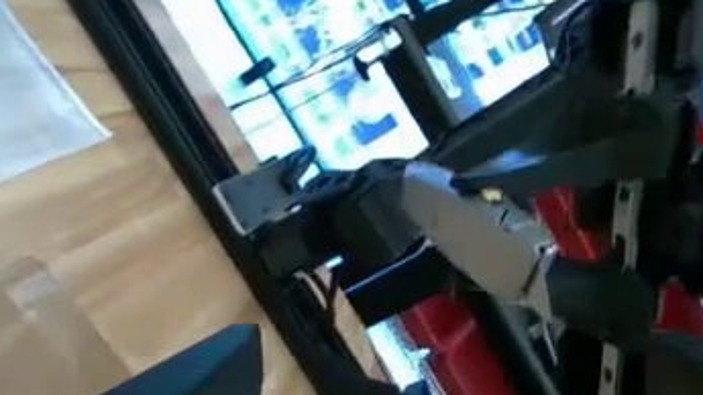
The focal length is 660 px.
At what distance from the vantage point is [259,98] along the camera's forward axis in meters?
3.321

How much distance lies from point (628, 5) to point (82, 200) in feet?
1.204

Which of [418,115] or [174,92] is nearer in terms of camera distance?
[174,92]

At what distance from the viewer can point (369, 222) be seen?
0.563 meters

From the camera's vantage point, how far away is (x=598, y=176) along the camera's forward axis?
0.250 m

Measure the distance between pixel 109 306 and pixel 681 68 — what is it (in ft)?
1.174

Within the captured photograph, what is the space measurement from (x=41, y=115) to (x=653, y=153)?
0.401 m

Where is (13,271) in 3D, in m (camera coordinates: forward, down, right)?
(0.257, 0.029, -0.130)

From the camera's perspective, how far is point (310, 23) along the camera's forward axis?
129.90 inches

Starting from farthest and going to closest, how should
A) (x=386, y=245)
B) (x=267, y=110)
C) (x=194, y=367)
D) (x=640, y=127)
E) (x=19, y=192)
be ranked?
(x=267, y=110) > (x=386, y=245) > (x=19, y=192) > (x=640, y=127) > (x=194, y=367)

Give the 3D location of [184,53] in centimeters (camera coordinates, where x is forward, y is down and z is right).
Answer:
(72.5, -15.3, -17.8)

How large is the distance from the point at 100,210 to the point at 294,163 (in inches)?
11.85

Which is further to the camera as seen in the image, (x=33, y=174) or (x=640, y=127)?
(x=33, y=174)

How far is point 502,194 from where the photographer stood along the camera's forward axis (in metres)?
0.244

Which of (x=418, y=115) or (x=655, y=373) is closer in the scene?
(x=655, y=373)

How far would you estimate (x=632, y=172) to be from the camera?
250 millimetres

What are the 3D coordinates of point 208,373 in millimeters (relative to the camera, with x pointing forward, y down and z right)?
(83, 22, -18)

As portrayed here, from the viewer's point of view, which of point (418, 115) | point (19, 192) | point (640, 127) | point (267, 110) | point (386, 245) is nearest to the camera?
point (640, 127)

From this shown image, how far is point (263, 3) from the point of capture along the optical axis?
3.318 m

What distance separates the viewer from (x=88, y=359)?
265mm

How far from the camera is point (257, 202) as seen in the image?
651 mm

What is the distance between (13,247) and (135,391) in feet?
1.165

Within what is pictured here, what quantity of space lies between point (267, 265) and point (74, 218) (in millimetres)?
199
